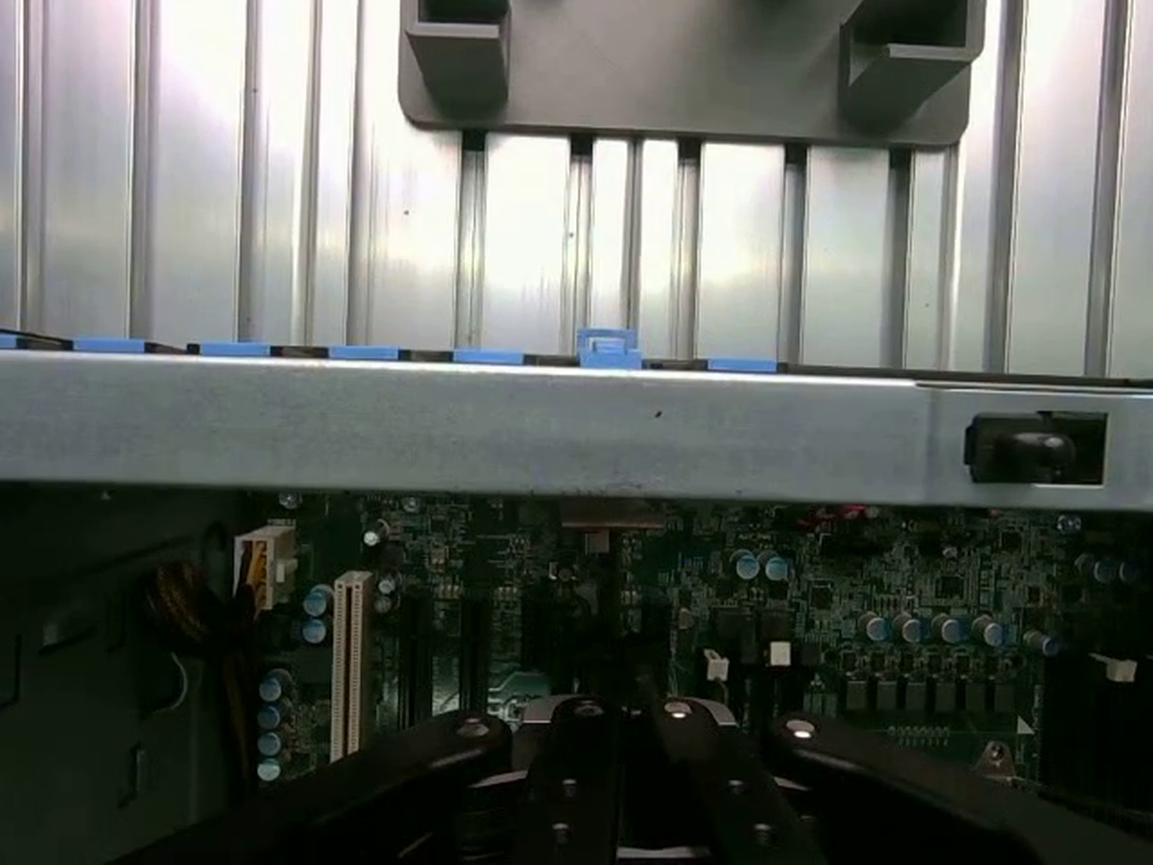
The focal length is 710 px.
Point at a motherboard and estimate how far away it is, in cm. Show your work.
Position in the image: (907, 622)
Edge pixels: (259, 638), (1138, 632)
Size in the image = sqrt((1138 - 259)^2 + (638 - 632)^2) = 879 px
Actual size ≈ 30.9 cm
Depth = focal length * actual size / size in the image = 710 * 30.9 / 879 = 25.0 cm
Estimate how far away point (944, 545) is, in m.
0.244
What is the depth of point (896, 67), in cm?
22.6
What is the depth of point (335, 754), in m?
0.232
